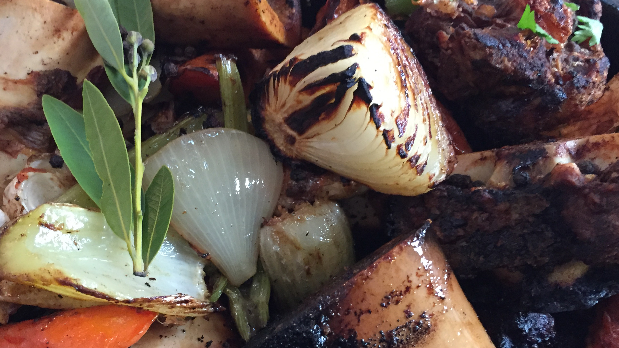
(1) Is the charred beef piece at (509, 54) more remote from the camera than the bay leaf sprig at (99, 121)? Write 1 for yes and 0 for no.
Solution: 1
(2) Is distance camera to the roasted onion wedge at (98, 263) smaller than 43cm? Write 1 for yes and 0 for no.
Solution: 1
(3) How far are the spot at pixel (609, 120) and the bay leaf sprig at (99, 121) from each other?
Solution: My estimate is 211mm.
